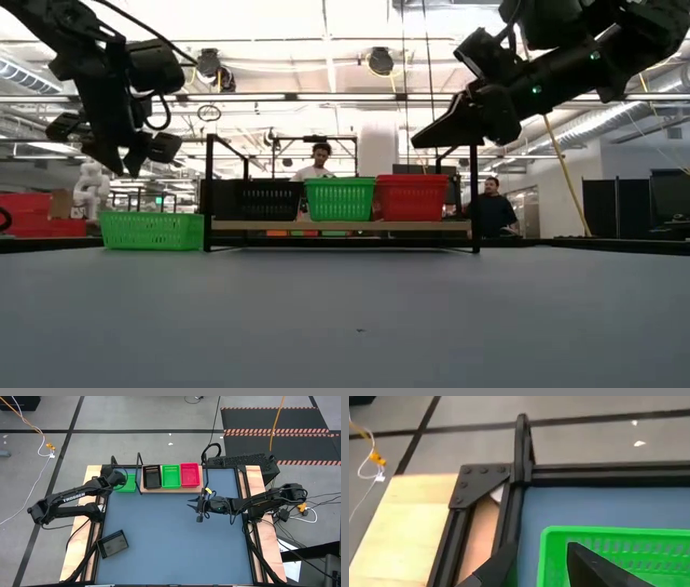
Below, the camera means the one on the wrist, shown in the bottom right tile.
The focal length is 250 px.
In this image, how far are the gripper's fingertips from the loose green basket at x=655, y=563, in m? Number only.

0.143

